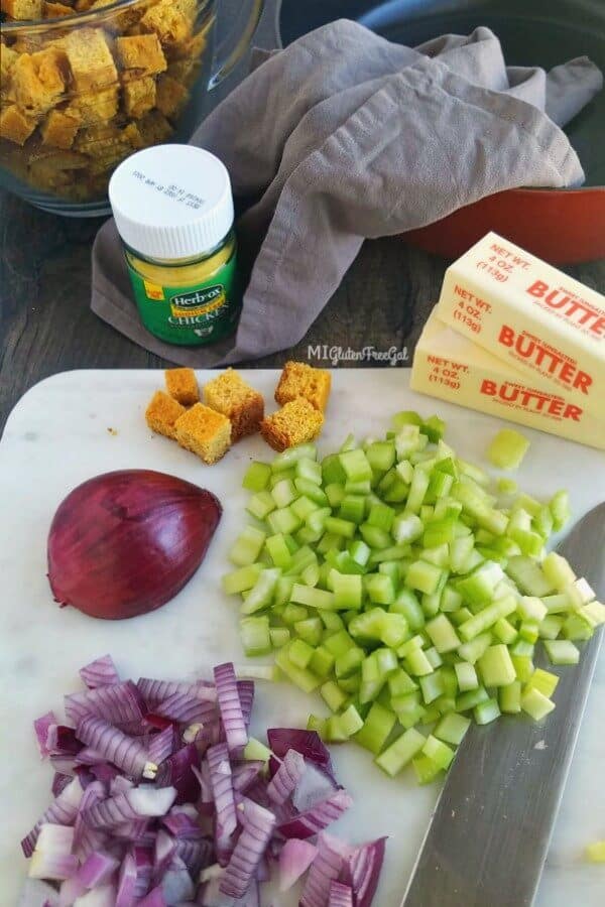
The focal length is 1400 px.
> Depth estimate for the celery piece at (376, 728), please. (in millimetres) Number only.
550
> Depth estimate for the red onion half at (129, 542), please. (in millimetres) Number only.
570
> Depth estimate for the white jar lid at (171, 202), please. (in millimetres) Number only.
601
> Depth estimate for the cornbread cube at (235, 402), please. (in millimetres) Number only.
614
> Depth estimate for the spot at pixel (23, 342), please. (in millimetres) Number only.
678
> Depth estimate for the spot at pixel (406, 265), please. (in millimetres) Number only.
696
